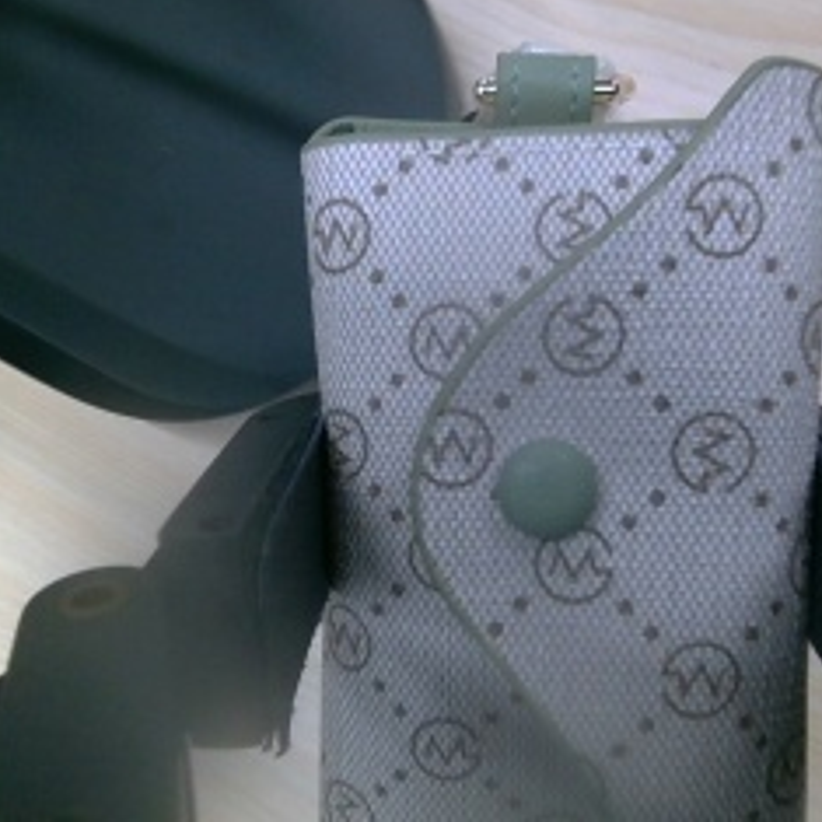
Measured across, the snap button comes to 1.0 cm.
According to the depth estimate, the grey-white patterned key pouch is 7.7 cm from the camera.
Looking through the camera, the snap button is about 7.8 cm away.
